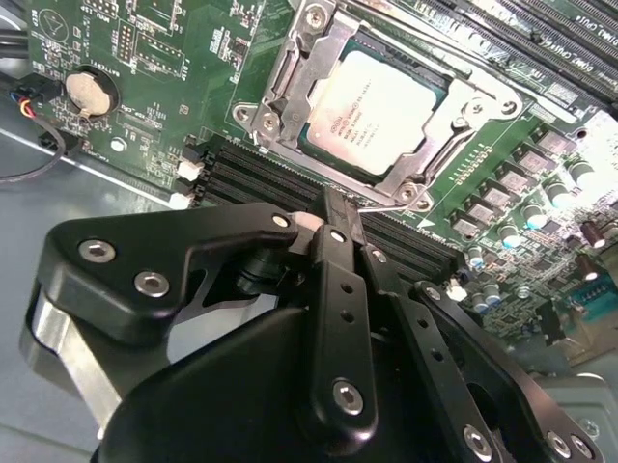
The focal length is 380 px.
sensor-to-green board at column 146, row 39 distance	6.1 in
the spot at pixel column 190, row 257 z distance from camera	3.2 in
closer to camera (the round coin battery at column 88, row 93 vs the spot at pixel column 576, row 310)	The round coin battery at column 88, row 93
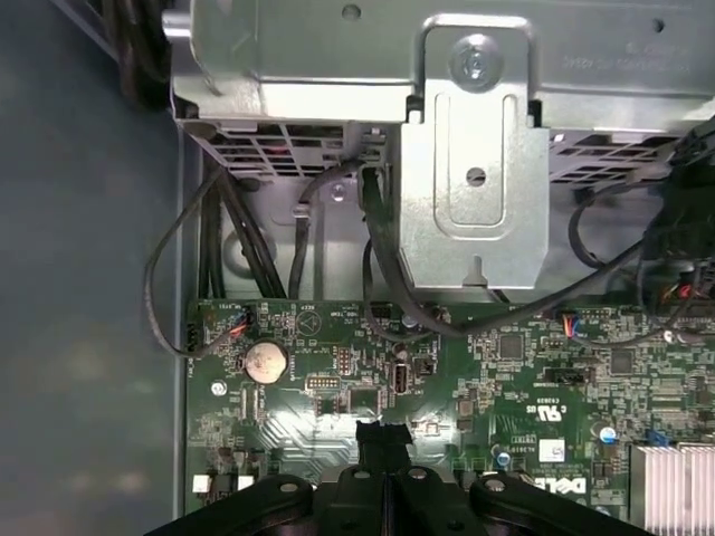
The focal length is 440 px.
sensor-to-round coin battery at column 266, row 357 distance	8.5 in
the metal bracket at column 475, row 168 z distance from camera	5.6 in
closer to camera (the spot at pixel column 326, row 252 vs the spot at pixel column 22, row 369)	The spot at pixel column 22, row 369
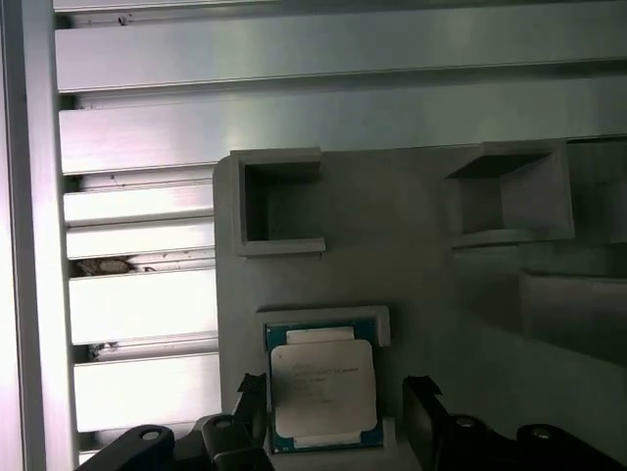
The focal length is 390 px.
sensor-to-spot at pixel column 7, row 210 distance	7.0 in
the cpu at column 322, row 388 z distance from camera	6.3 in
